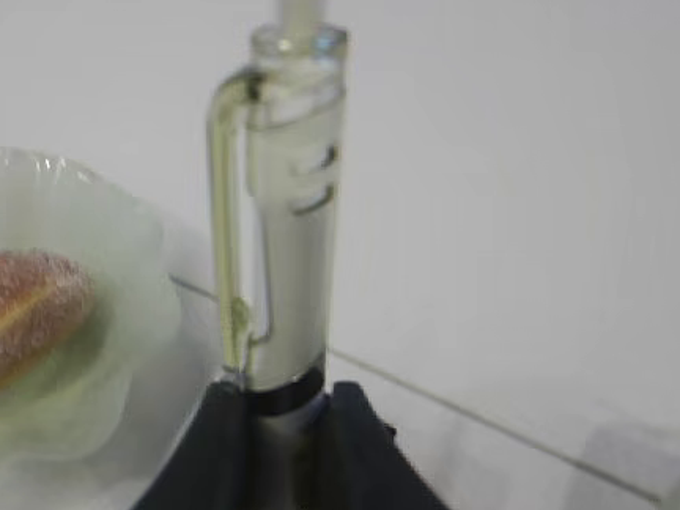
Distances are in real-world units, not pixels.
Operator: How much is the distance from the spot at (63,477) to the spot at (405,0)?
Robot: The Euclidean distance from the spot at (63,477) to the spot at (405,0) measures 53.7 centimetres.
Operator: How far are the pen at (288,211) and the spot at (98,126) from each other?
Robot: The vector from the pen at (288,211) to the spot at (98,126) has a length of 51.7 centimetres.
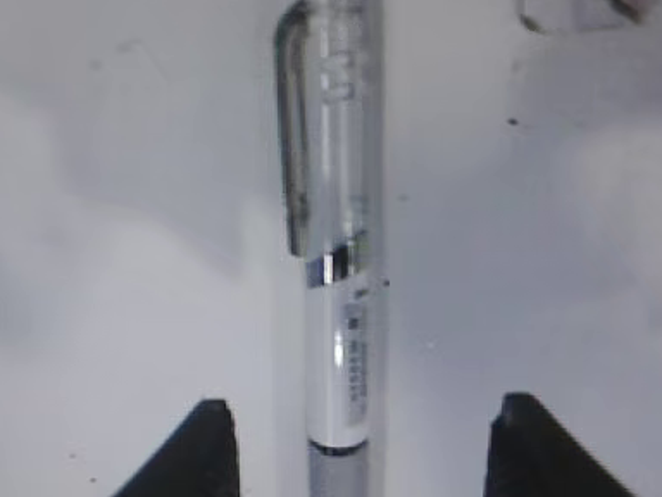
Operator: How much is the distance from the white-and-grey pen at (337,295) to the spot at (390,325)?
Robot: The Euclidean distance from the white-and-grey pen at (337,295) to the spot at (390,325) measures 1.5 centimetres.
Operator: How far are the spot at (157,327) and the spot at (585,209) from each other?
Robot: The vector from the spot at (157,327) to the spot at (585,209) has a length of 8.5 centimetres.
